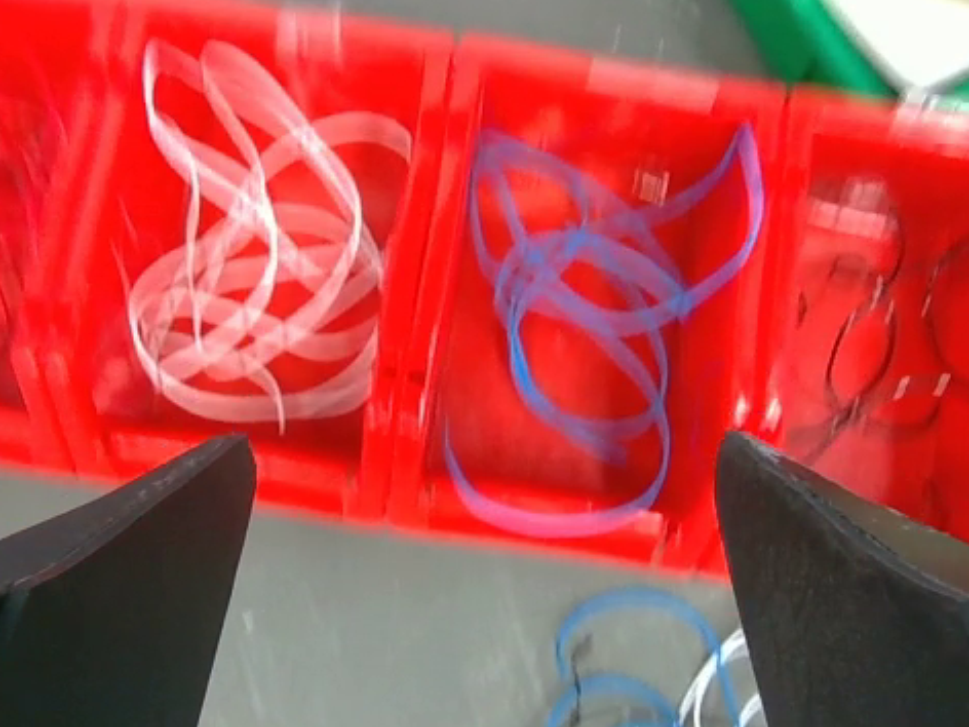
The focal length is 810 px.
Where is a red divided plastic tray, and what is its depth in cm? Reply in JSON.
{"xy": [902, 333], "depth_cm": 35.4}
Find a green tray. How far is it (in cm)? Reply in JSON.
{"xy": [801, 42], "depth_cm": 33.0}
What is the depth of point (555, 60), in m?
0.285
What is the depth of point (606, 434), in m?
0.343
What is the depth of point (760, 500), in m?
0.124
